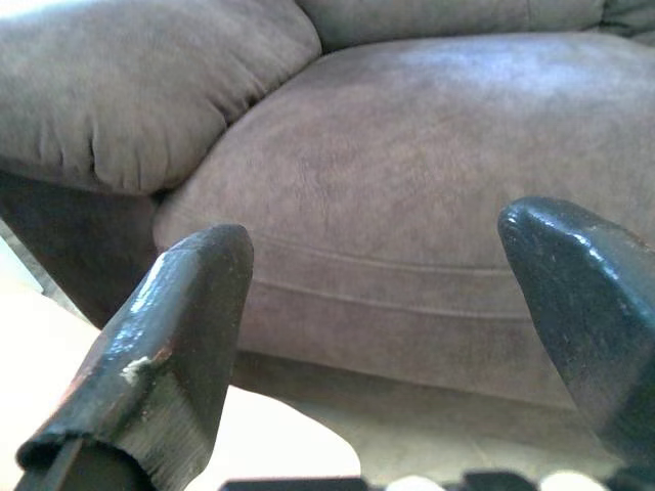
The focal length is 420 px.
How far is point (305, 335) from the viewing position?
0.380 meters

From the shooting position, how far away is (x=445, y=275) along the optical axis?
0.318 metres

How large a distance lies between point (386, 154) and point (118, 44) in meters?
0.254

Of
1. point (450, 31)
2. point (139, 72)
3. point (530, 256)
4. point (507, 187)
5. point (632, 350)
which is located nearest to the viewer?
point (632, 350)

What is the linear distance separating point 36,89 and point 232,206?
6.63 inches

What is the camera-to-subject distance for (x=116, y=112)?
33.0 centimetres

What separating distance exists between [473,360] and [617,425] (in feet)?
0.983

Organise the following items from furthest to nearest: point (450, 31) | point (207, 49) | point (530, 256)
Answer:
point (450, 31) > point (207, 49) > point (530, 256)

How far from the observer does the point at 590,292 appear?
0.229 ft

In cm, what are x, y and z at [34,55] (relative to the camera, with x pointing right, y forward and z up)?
(-22.6, 32.2, 14.2)

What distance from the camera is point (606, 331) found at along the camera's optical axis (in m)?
0.067

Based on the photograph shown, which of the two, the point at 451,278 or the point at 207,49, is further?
the point at 207,49

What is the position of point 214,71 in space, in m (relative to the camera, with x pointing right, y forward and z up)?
(-0.116, 0.434, 0.176)

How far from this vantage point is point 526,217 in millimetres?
89

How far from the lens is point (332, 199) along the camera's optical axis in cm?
34.2

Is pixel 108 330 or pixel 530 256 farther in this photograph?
pixel 530 256

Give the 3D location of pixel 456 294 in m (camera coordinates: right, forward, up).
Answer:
(0.102, 0.320, -0.043)

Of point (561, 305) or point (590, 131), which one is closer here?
point (561, 305)

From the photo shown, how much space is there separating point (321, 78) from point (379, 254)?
277 millimetres

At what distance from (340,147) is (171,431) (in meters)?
0.326

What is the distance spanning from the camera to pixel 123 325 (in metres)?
0.062

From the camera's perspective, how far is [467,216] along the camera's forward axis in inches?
12.29

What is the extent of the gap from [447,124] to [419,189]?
0.077m
